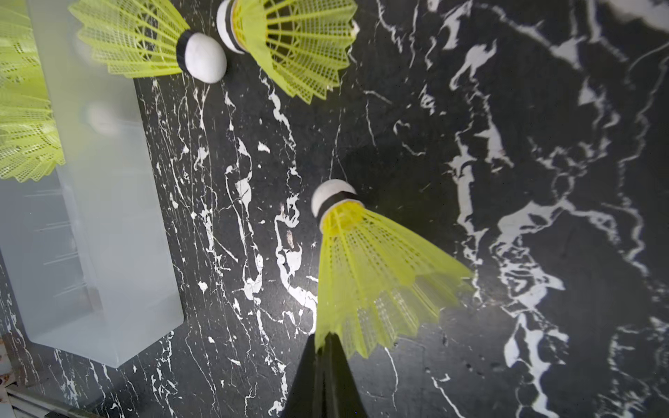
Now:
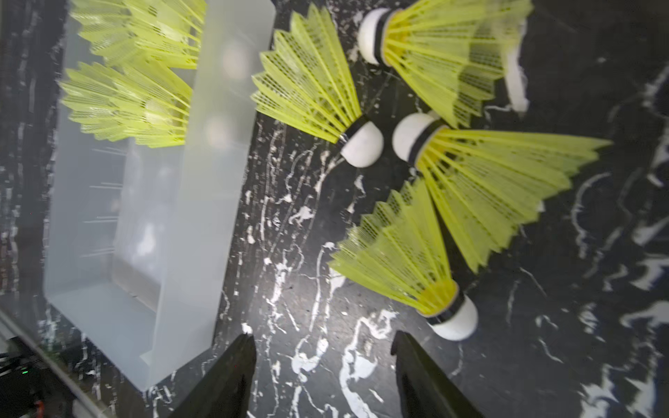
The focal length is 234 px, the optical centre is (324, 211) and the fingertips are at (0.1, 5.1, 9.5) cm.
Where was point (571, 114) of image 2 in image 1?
out of view
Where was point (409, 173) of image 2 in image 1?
[257, 66]
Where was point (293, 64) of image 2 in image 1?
[100, 6]
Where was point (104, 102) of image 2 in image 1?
[5, 147]
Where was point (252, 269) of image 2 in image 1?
[186, 230]
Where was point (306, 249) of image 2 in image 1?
[215, 184]
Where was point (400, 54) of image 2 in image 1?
out of view
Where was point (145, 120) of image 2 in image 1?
[48, 143]
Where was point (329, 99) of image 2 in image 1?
[148, 24]
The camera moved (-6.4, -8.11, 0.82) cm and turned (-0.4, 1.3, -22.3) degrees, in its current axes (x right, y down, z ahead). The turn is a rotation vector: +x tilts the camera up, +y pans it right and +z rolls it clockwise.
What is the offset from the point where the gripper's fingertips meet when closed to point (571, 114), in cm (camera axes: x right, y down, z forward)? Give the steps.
Same point in image 1: out of view, so can't triangulate
Depth ≈ 11.8 cm
Right of the camera ≈ 12.5 cm
Down from the camera ≈ -4.6 cm
Offset = (right, down, depth) - fingertips = (12.5, -4.6, 11.8) - (0.1, 5.1, 9.5) = (12.4, -9.7, 2.3) cm
Would closing now pinch that exact spot? no
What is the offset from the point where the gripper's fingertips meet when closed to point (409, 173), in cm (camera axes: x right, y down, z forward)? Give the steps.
Same point in image 1: (257, 66)
Lens distortion: small
Without the rotation = (257, 66) rotated by (0.4, -1.3, 22.3) degrees = (312, 47)
Parallax in y = 47 - 173 = -126 px
Pixels from centre = 47 - 211 = -164 px
Depth = (focal length · move down - pixels from centre · move ahead) / parallax = (234 · (-8.11) - (-164) · 0.82) / (-126) = (-1897.74 - (-134.48)) / (-126) = -1763.26 / (-126) = 14.0 cm
Right of the camera = (x - centre x) · depth / focal length = (409 - 324) · 14.0 / 234 = 5.1 cm
Down from the camera = (y - centre y) · depth / focal length = (173 - 211) · 14.0 / 234 = -2.3 cm
Offset = (right, down, depth) - fingertips = (5.1, -2.3, 14.0) - (0.1, 5.1, 9.5) = (5.0, -7.4, 4.5) cm
Would closing now pinch that exact spot? no
